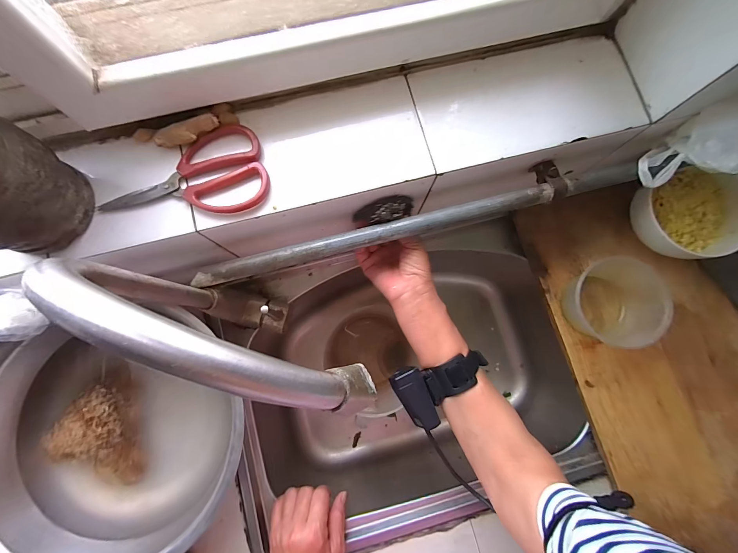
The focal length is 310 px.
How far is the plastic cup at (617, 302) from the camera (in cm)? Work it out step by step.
Endpoints: (560, 302), (673, 302)
Physical size ≈ 15.3 cm
Apparent size = 673 − 560 = 113 px
Distance = focal length × physical size / apparent size = 310 × 15.3 / 113 = 42.0 cm
